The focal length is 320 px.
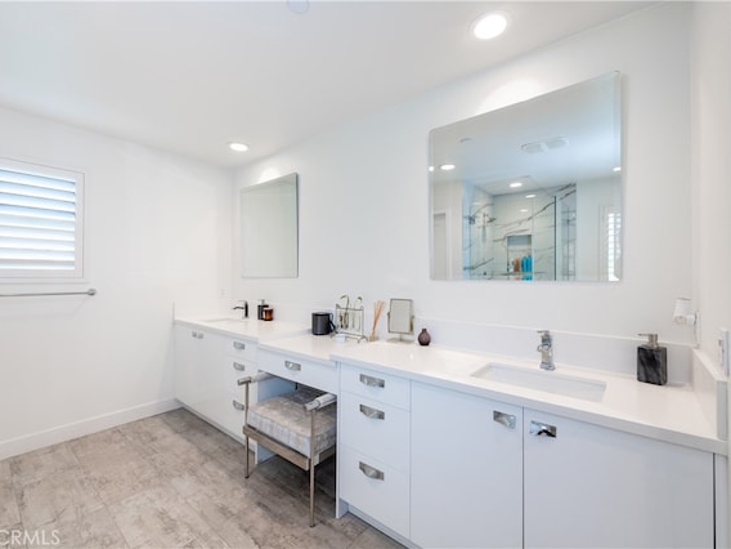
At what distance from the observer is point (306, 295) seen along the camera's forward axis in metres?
2.72

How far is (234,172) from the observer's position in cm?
352

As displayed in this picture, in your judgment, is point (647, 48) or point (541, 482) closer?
point (541, 482)

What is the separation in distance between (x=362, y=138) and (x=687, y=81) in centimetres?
168

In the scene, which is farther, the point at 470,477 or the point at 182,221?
the point at 182,221

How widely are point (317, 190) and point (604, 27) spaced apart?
1.94 m

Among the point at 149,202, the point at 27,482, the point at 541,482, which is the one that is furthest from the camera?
the point at 149,202

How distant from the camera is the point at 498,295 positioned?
174 cm

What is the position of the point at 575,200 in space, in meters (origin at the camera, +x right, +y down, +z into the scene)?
(0.98, -0.35, 1.51)

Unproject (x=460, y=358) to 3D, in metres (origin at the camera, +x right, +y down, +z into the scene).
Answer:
(0.49, 0.44, 1.66)

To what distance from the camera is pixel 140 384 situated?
2.86 m

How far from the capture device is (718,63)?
2.92ft

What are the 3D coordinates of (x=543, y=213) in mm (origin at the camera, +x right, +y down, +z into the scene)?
(881, -303, 1597)

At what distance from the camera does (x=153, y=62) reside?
67.4 inches

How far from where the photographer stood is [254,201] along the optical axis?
327cm

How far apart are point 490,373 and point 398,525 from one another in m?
0.82

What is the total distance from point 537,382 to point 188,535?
185 cm

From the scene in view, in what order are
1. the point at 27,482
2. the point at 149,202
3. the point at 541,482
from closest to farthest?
1. the point at 541,482
2. the point at 27,482
3. the point at 149,202

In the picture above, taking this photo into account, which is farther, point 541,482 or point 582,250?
point 582,250

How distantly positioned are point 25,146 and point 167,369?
2052mm

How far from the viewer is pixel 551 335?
5.12 feet

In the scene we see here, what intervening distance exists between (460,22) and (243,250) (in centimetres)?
273

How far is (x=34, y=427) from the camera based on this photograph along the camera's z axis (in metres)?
2.33
